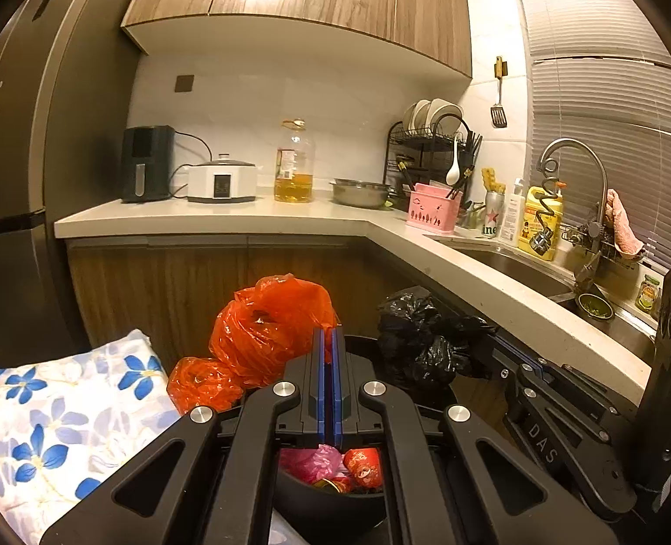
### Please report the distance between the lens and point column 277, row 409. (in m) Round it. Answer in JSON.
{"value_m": 0.08}

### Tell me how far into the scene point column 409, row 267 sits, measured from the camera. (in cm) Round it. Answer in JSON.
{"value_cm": 62}

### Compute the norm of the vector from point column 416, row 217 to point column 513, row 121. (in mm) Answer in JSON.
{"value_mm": 622}

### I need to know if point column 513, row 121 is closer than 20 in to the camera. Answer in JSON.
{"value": false}

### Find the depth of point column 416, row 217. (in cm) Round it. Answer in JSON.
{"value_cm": 80}

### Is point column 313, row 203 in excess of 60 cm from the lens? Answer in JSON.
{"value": true}

